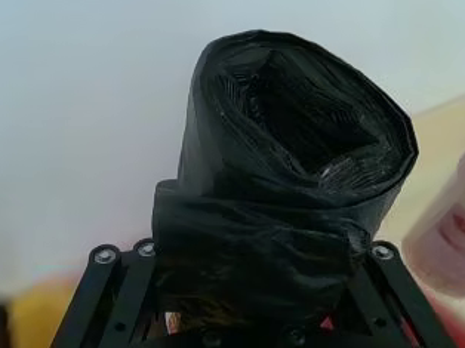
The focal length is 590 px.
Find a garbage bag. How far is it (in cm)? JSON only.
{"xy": [237, 258], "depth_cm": 12.5}
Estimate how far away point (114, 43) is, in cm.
30.5
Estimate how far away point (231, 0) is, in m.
0.34
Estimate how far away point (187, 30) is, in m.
0.33
